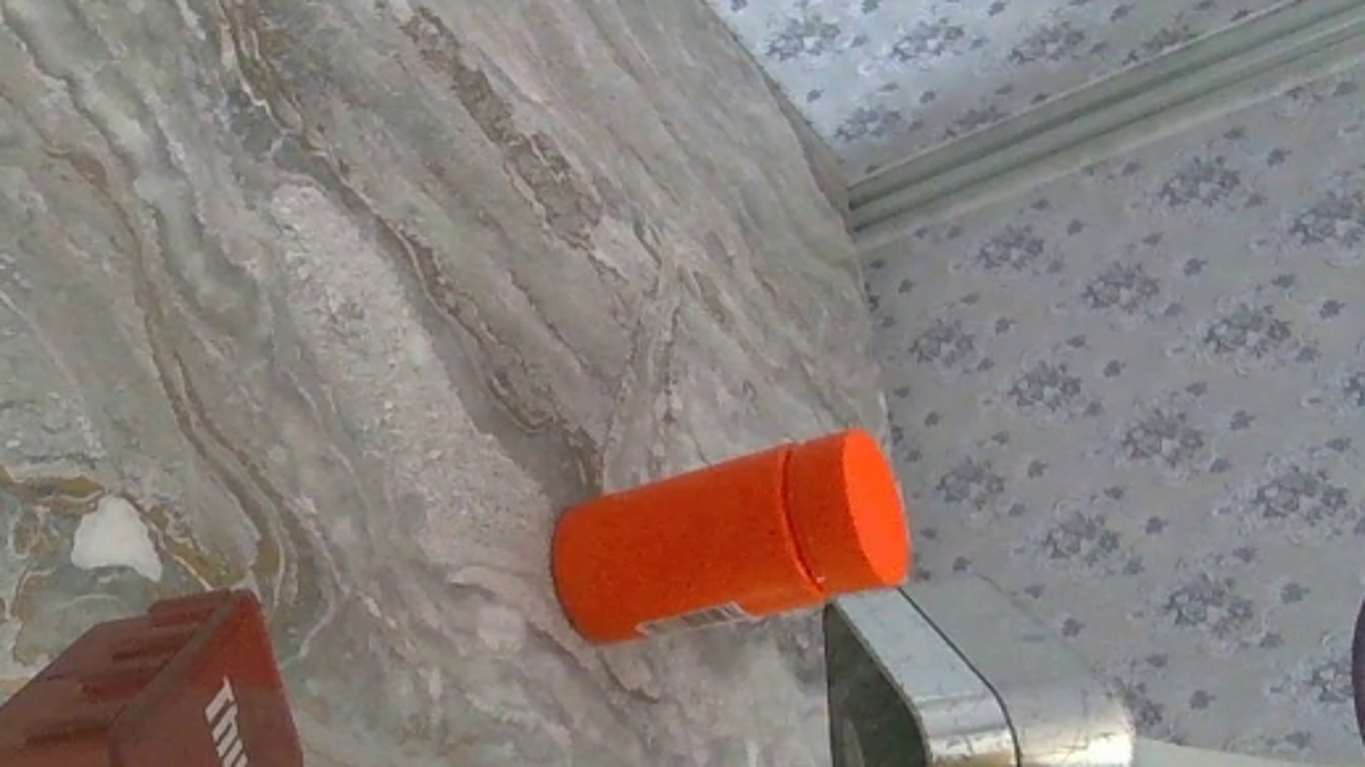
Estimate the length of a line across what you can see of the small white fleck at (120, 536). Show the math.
Real span ~ 1.6 cm
Endpoints: (78, 529), (150, 541)
Apparent span = sqrt((150 - 78)**2 + (541 - 529)**2) = 73 px
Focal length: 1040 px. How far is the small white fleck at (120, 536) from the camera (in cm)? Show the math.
Distance from the camera = focal length * real span / apparent span = 1040 * 1.6 / 73 = 22.8 cm
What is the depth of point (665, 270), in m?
0.499
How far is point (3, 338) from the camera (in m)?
0.219
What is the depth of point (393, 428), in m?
0.313
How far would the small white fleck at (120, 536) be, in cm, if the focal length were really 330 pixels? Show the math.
Distance from the camera = focal length * real span / apparent span = 330 * 1.6 / 73 = 7.2 cm
